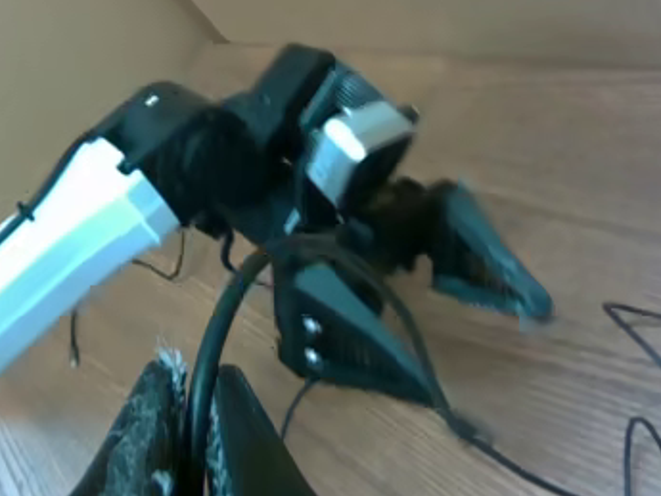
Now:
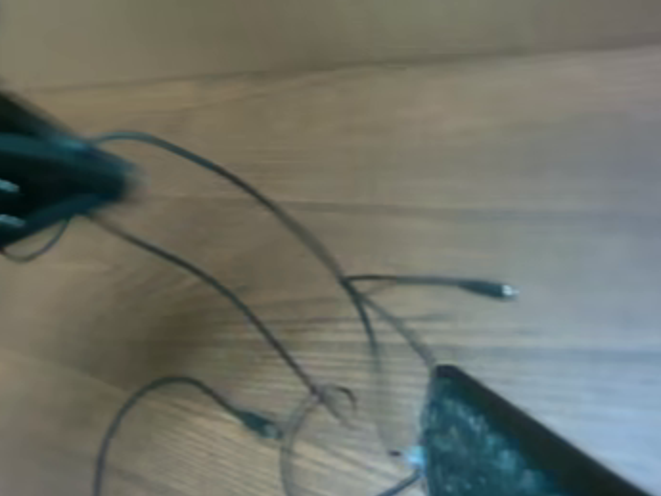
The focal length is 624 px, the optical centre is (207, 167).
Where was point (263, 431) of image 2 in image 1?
[471, 439]
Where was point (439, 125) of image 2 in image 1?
out of view
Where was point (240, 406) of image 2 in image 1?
[446, 405]
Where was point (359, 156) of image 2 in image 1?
[641, 172]
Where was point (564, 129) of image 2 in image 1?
out of view
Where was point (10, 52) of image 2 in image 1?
[263, 5]
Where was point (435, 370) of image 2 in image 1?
out of view
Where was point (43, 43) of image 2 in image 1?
out of view
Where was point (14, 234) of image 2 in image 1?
moved
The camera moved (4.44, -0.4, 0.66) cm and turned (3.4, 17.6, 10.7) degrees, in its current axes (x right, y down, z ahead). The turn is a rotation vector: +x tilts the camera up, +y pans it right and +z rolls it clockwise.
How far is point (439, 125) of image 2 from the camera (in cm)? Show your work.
Same point in image 1: out of view, so can't triangulate
Estimated depth: about 58.5 cm
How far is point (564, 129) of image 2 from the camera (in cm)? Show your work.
Same point in image 1: out of view, so can't triangulate
Estimated depth: about 52.3 cm
